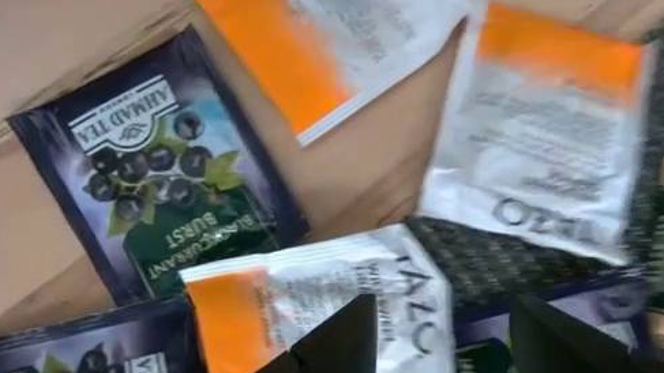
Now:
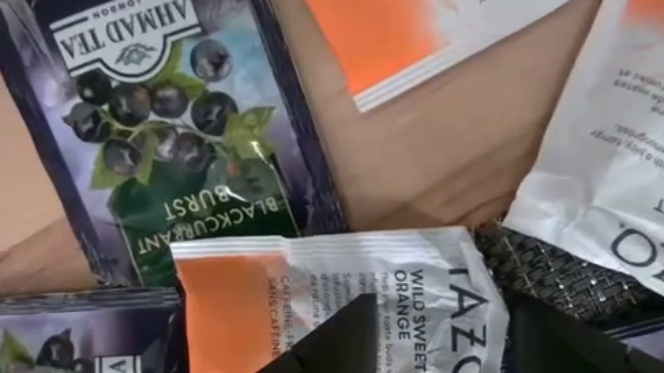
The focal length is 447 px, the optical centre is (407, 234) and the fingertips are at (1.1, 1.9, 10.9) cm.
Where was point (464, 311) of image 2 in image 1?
[414, 288]
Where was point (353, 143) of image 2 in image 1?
[301, 170]
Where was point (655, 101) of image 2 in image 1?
[505, 110]
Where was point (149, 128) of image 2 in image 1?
[149, 181]
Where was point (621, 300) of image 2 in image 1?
[524, 260]
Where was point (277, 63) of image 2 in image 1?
[236, 120]
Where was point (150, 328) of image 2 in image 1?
[168, 329]
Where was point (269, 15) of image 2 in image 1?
[225, 89]
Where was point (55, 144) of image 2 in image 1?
[77, 209]
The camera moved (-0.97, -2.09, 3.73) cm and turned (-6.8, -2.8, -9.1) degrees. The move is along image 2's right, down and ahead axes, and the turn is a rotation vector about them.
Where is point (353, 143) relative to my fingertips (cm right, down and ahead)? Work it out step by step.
Same point in image 1: (301, 170)
Lens distortion: small
Without the rotation = (301, 170) rotated by (6.8, 2.8, 9.1) degrees = (337, 101)
Parallax in y = 101 − 143 = -42 px
Pixels from centre = 101 − 234 = -133 px
Depth = (focal length × move down − pixels from centre × move ahead) / parallax = (447 × (-2.09) − (-133) × 3.73) / (-42) = (-934.23 − (-496.09)) / (-42) = -438.14 / (-42) = 10.4 cm
Right of the camera = (x − centre x) × depth / focal length = (353 − 407) × 10.4 / 447 = -1.3 cm
Down from the camera = (y − centre y) × depth / focal length = (143 − 234) × 10.4 / 447 = -2.1 cm
From the fingertips = (right, down, depth) − fingertips = (-1.3, -2.1, 10.4) − (1.1, 1.9, 10.9) = (-2.4, -4.0, -0.5) cm
Between the fingers? no
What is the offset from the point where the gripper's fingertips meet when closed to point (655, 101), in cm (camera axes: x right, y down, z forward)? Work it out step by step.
Same point in image 1: (505, 110)
Lens distortion: small
Without the rotation = (505, 110) rotated by (6.8, 2.8, 9.1) degrees = (556, 69)
Parallax in x = 556 − 655 = -99 px
Pixels from centre = 556 − 407 = 149 px
Depth = (focal length × move right − pixels from centre × move ahead) / parallax = (447 × (-0.97) − 149 × 3.73) / (-99) = (-433.59 − 555.77) / (-99) = -989.36 / (-99) = 10.0 cm
Right of the camera = (x − centre x) × depth / focal length = (655 − 407) × 10.0 / 447 = 5.5 cm
Down from the camera = (y − centre y) × depth / focal length = (101 − 234) × 10.0 / 447 = -3.0 cm
From the fingertips = (right, down, depth) − fingertips = (5.5, -3.0, 10.0) − (1.1, 1.9, 10.9) = (4.4, -4.9, -0.9) cm
Between the fingers? no
